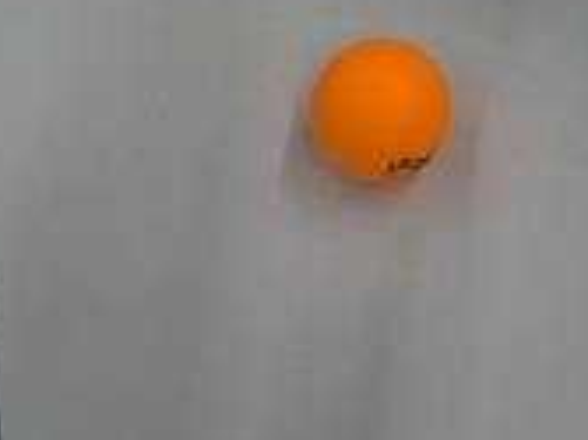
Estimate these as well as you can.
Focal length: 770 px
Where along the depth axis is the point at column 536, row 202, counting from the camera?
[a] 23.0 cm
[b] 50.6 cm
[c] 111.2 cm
a
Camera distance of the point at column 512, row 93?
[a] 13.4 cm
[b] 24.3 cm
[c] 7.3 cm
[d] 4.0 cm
b
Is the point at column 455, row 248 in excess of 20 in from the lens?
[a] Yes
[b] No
b
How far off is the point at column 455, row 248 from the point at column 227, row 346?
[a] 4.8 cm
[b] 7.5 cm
b
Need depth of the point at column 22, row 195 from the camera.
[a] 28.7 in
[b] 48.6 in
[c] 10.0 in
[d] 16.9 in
c
